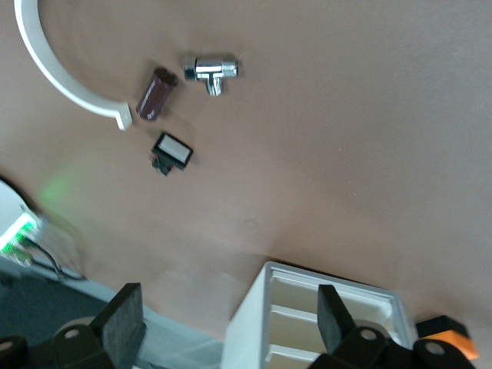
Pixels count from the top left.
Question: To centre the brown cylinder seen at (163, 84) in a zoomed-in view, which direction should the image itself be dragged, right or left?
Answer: Right.

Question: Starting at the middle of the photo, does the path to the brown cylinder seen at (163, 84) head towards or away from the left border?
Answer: Towards.

